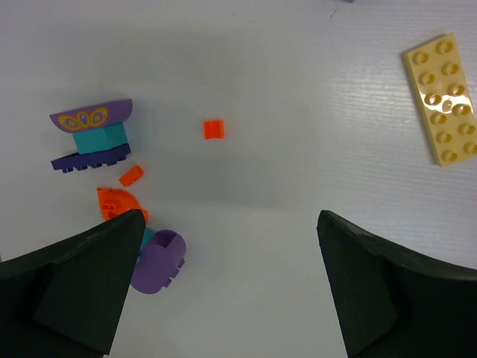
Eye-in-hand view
Input: To get to the flat yellow plate at (445, 101) in this view, which way must the small orange chip at (131, 175) slide, left or right?
Output: right
Input: Does the flat yellow plate at (445, 101) need to move down or up in the image so that it reaches the small orange chip at (131, 175)?
Output: down
Input: In this view, is the lone orange brick at (214, 129) located to the right of the fingertips? True or false?
Output: false
